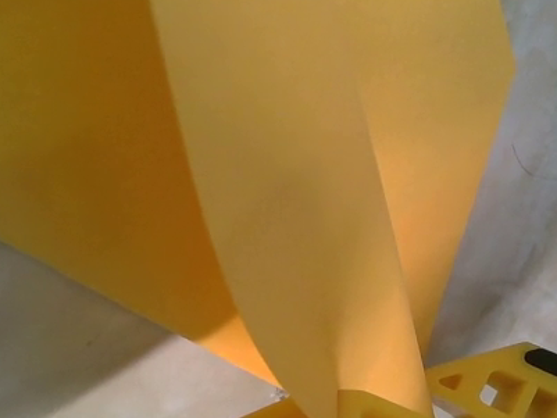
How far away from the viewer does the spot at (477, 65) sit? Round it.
12 centimetres

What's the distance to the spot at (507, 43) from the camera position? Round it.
13 centimetres

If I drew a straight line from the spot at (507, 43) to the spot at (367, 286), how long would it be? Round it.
7 centimetres

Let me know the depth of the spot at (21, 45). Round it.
6 centimetres

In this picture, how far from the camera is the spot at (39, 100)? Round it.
6 centimetres

